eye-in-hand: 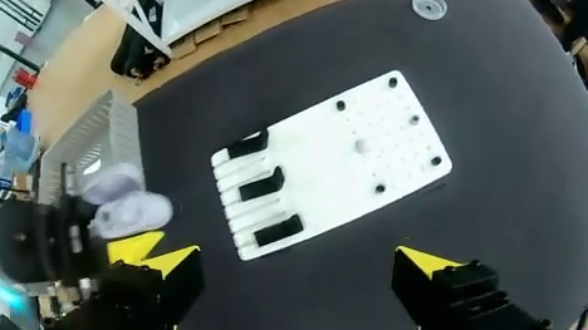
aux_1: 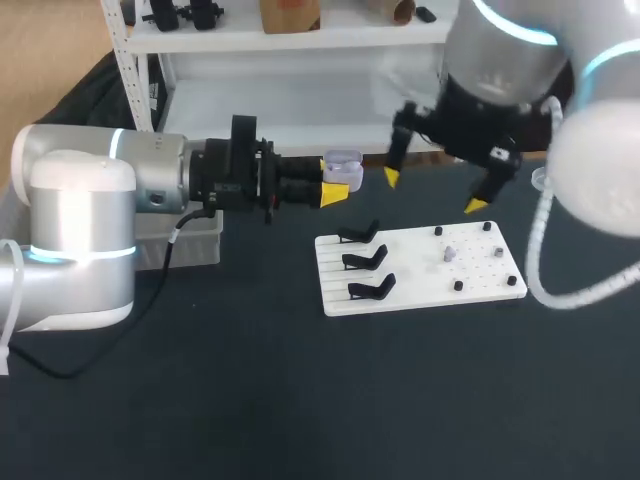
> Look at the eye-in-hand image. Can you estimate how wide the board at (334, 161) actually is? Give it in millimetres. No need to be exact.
about 159mm
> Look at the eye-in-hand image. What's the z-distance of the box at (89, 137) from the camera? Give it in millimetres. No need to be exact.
about 443mm
